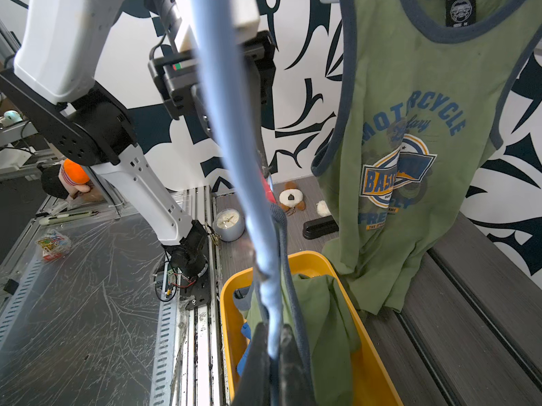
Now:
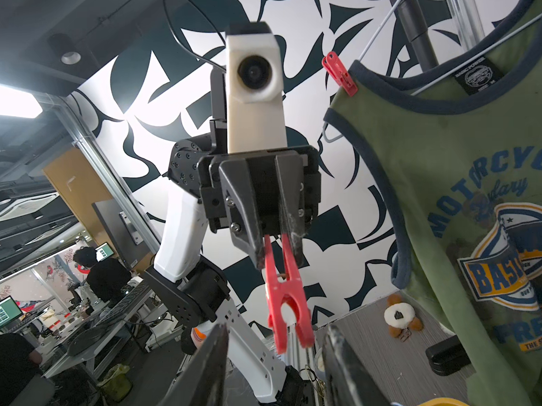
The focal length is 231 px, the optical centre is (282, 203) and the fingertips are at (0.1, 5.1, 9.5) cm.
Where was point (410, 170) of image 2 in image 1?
[372, 75]
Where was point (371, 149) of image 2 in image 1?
[355, 35]
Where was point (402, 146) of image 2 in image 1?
[379, 48]
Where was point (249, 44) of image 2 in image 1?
out of view
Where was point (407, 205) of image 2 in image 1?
[355, 108]
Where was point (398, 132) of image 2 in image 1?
[384, 31]
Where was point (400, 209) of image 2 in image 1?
[349, 109]
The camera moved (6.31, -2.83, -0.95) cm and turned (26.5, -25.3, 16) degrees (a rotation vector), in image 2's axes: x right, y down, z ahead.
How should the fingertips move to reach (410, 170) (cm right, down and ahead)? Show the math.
Match in image 1: (372, 75)
Lens distortion: small, but non-square pixels can throw off triangulation
Estimated depth ≈ 28.9 cm
Right of the camera ≈ 16.1 cm
Down from the camera ≈ -3.8 cm
Offset = (right, down, depth) - fingertips = (16.1, -3.8, 28.9) - (0.1, 5.1, 9.5) = (16.0, -8.9, 19.4) cm
Between the fingers? no
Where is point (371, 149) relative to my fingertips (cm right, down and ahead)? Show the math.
Match in image 1: (355, 35)
Lens distortion: small, but non-square pixels can throw off triangulation
Estimated depth ≈ 29.4 cm
Right of the camera ≈ 11.4 cm
Down from the camera ≈ -6.4 cm
Offset = (right, down, depth) - fingertips = (11.4, -6.4, 29.4) - (0.1, 5.1, 9.5) = (11.3, -11.5, 19.9) cm
Between the fingers? no
